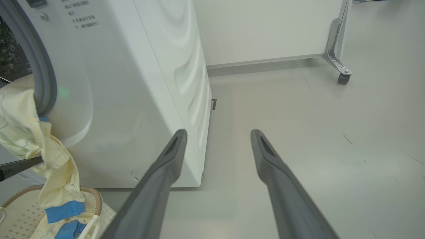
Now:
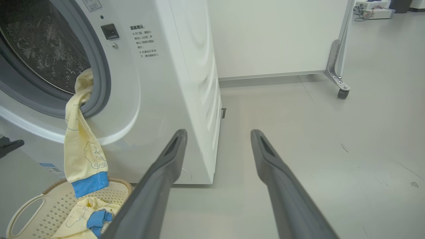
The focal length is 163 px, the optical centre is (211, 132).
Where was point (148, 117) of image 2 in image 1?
[106, 112]
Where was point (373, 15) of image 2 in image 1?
out of view
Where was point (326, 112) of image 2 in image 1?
[326, 100]
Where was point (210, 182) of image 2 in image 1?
[197, 184]
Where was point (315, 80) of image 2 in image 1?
[313, 65]
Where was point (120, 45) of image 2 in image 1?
[50, 14]
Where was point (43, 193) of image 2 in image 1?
[3, 206]
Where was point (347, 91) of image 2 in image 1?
[348, 76]
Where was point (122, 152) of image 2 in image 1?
[87, 156]
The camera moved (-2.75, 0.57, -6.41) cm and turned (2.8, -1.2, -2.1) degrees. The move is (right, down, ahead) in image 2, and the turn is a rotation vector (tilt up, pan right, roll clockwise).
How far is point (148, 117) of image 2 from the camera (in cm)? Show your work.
Match in image 1: (106, 112)
Lens distortion: small
With the camera's turn undone = (106, 112) rotated by (-2.8, 1.2, 2.1) degrees = (112, 117)
Disparity in x = 112 - 148 = -36 px
Pixels from centre = 112 - 211 = -99 px
Depth = (focal length · move right - pixels from centre · move ahead) / disparity = (163 · (-2.75) - (-99) · (-6.41)) / (-36) = (-448.25 - 634.59) / (-36) = -1082.84 / (-36) = 30.1 cm
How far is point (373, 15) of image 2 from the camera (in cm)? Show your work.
Match in image 1: out of view, so can't triangulate
Depth by eye ≈ 213.2 cm
